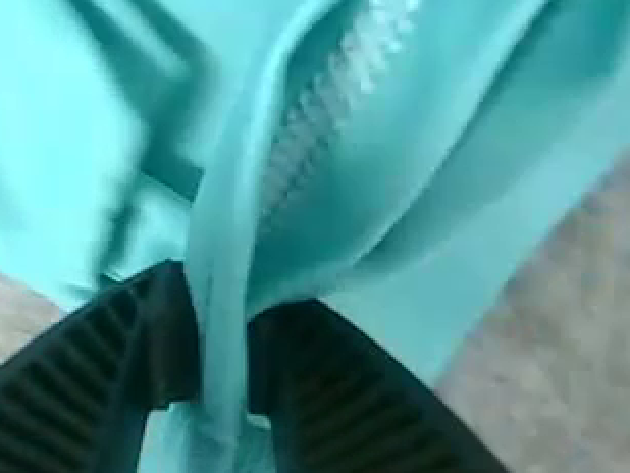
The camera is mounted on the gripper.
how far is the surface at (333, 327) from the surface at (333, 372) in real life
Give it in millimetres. About 10mm.
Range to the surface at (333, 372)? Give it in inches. About 4.4in.
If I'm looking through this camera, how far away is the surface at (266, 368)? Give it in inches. About 4.7in.
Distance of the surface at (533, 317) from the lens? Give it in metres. About 0.204m.
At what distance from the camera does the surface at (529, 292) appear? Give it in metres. About 0.200m.
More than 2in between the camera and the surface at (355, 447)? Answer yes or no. Yes.
